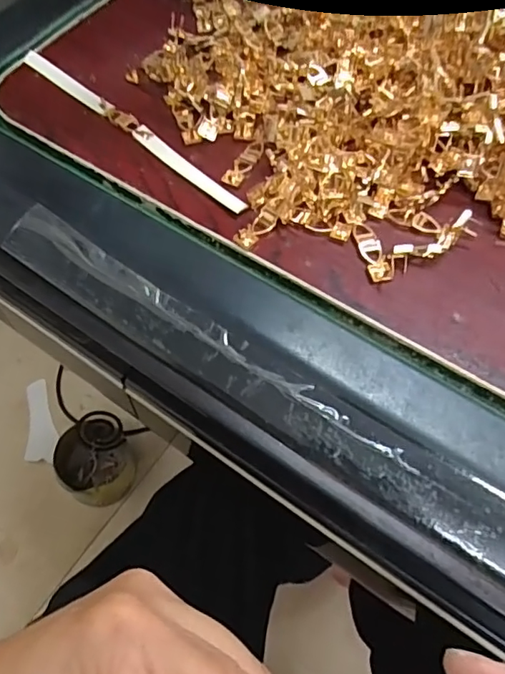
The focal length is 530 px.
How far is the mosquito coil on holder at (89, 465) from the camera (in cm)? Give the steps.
Endpoints: (97, 411), (97, 507)
Actual span ~ 17.0 cm
Span in the image = 507 - 411 = 96 px
Distance = focal length * actual span / span in the image = 530 * 17.0 / 96 = 93.9 cm
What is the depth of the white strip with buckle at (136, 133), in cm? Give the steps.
Endpoints: (28, 53), (245, 210)
Actual span ~ 17.7 cm
Span in the image = sqrt((245 - 28)**2 + (210 - 53)**2) = 268 px
Distance = focal length * actual span / span in the image = 530 * 17.7 / 268 = 35.0 cm
